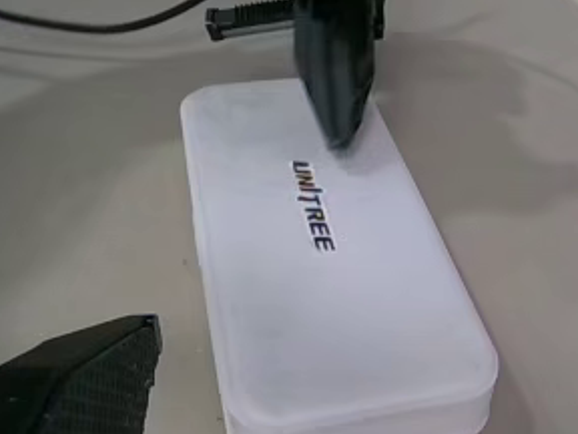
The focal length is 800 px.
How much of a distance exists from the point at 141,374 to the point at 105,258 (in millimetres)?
238

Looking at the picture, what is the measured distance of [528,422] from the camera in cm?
25.6

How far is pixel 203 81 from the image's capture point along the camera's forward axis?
43.4 centimetres

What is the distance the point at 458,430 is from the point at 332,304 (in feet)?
0.195

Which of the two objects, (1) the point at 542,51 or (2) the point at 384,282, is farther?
(1) the point at 542,51

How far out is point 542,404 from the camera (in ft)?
0.857

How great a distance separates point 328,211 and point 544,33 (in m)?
0.257

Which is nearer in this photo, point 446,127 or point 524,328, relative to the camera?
point 524,328

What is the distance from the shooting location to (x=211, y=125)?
356mm

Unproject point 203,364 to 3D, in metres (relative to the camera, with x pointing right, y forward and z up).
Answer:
(-0.030, 0.282, -0.052)

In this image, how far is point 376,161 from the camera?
33.2 cm

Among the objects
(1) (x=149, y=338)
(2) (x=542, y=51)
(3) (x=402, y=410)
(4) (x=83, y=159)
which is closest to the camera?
(1) (x=149, y=338)

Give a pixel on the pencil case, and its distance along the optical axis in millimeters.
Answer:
[338,278], 279 millimeters

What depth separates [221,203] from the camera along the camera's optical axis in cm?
31.3

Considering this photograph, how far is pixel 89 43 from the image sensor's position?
467mm

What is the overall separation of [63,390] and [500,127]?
354 mm

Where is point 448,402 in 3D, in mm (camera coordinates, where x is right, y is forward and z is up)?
(49, 239, -57)

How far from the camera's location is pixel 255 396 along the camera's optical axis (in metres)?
0.237
